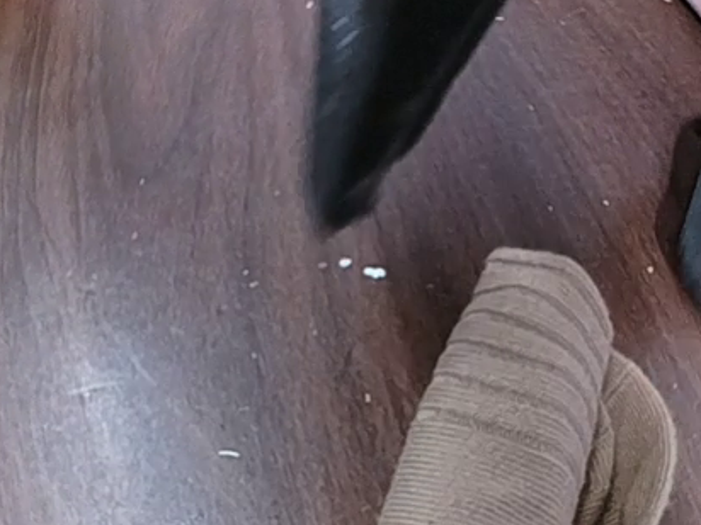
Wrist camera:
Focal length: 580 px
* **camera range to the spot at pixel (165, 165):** 14.3 centimetres
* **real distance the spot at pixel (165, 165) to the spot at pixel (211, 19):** 6.1 centimetres
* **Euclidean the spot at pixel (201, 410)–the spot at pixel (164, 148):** 7.1 centimetres
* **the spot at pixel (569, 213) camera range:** 14.3 centimetres
